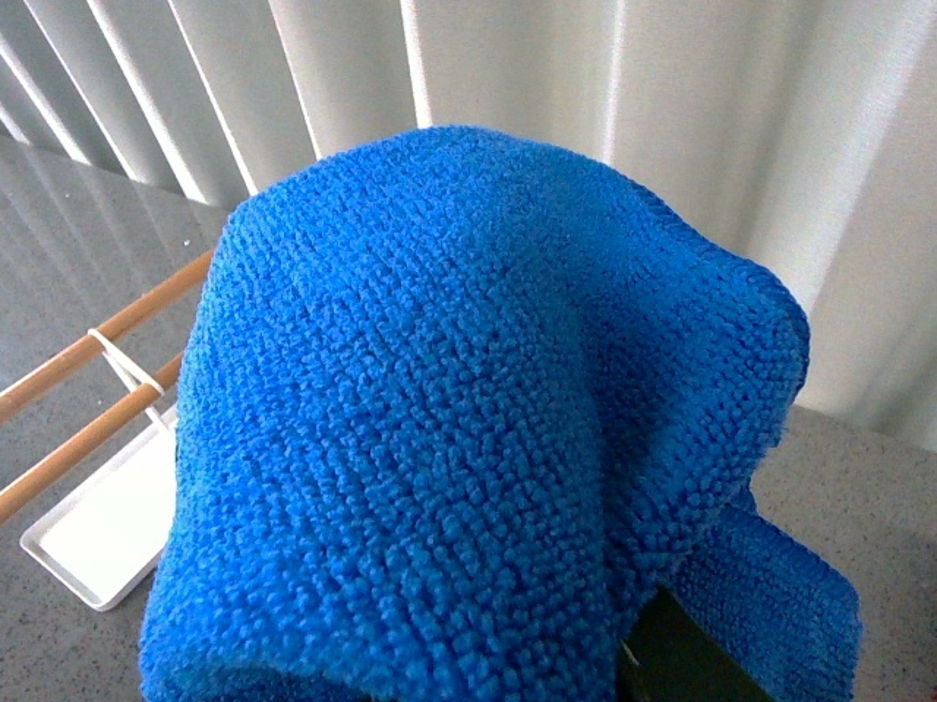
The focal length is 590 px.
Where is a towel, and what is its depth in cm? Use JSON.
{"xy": [486, 398], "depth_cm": 6.5}
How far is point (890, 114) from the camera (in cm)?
31.1
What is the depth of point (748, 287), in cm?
8.6
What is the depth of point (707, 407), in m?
0.075
